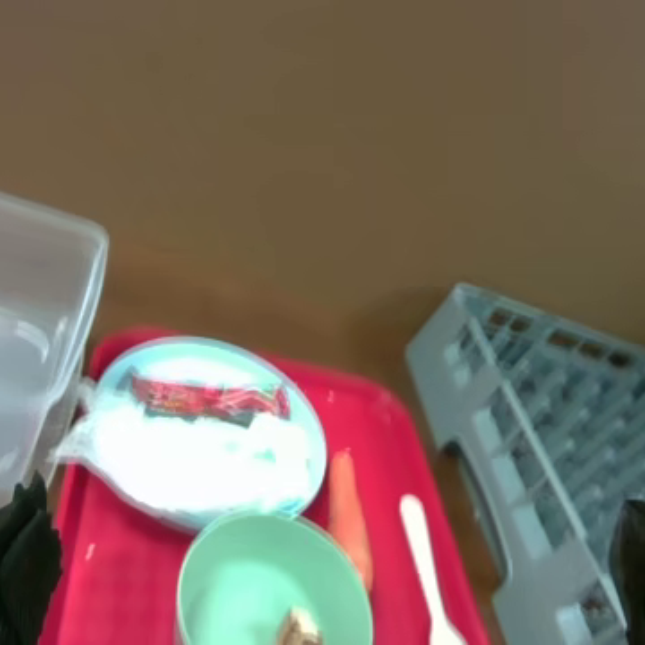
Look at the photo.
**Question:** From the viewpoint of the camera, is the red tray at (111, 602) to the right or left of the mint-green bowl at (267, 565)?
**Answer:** left

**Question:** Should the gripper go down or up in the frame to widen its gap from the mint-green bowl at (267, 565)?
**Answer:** up

